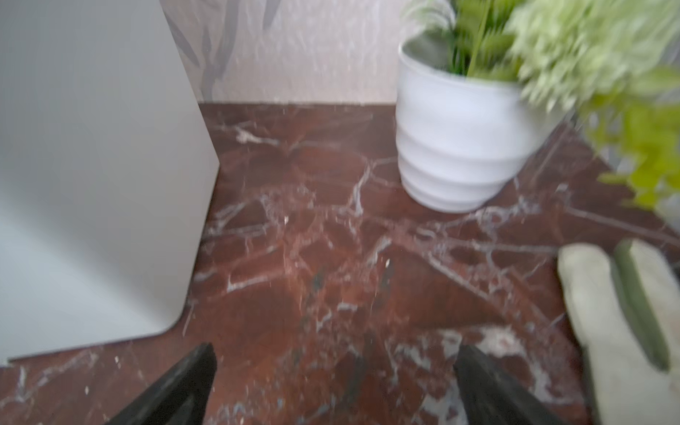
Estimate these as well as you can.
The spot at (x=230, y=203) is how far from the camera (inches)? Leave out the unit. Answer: 9.9
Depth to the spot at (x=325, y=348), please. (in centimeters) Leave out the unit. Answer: 16.2
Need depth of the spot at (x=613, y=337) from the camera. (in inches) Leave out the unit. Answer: 6.0
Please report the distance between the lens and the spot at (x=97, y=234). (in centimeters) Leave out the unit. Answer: 12.0
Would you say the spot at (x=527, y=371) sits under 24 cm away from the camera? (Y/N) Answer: Y
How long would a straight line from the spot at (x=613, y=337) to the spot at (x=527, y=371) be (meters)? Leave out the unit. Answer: 0.055
